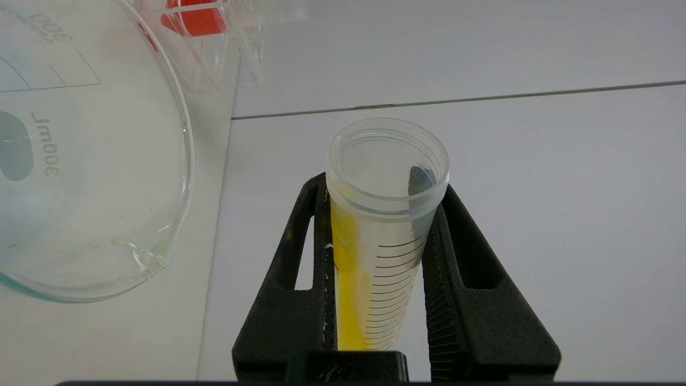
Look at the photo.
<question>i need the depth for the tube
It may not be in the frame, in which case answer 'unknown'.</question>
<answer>100mm.</answer>
